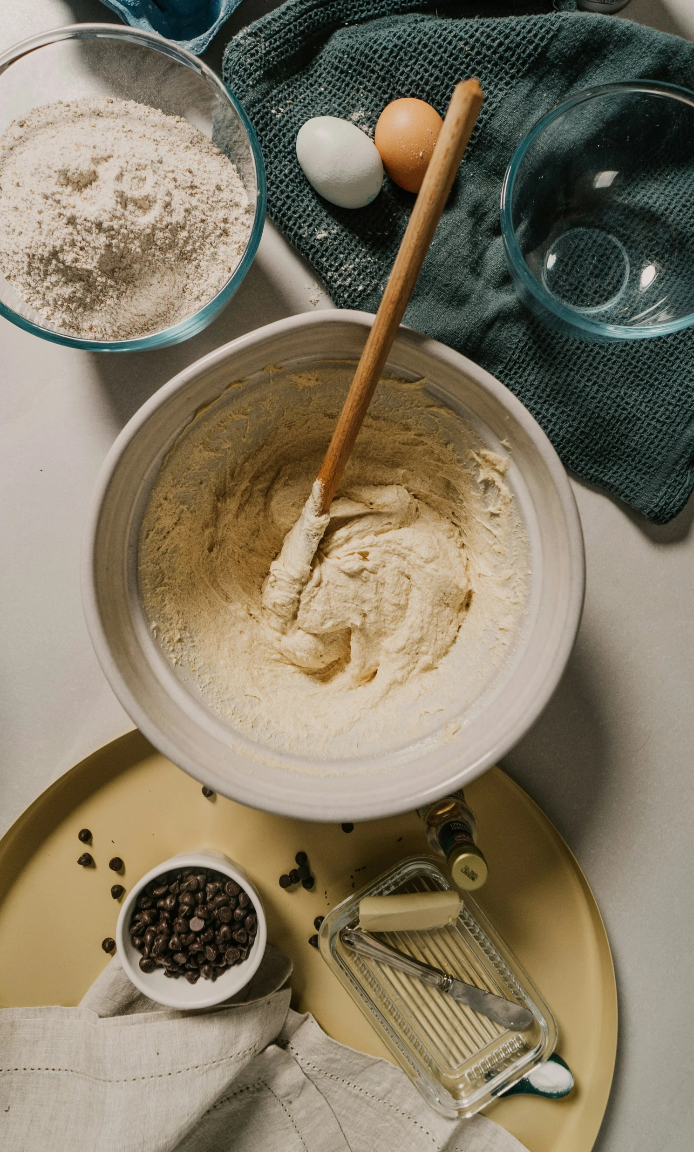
the glass butter dish grip opening (mm) ... 101
real length of the wooden spoon at (372, 356) (mm) ... 287
depth at the white ceramic mixing bowl at (182, 698) (mm) ... 461
the glass butter dish / the butter knife larger ... glass butter dish
breadth of the small white bowl of chocolate chips at (192, 931) (mm) ... 91
the white ceramic mixing bowl at (182, 698) measured width (mm) ... 268
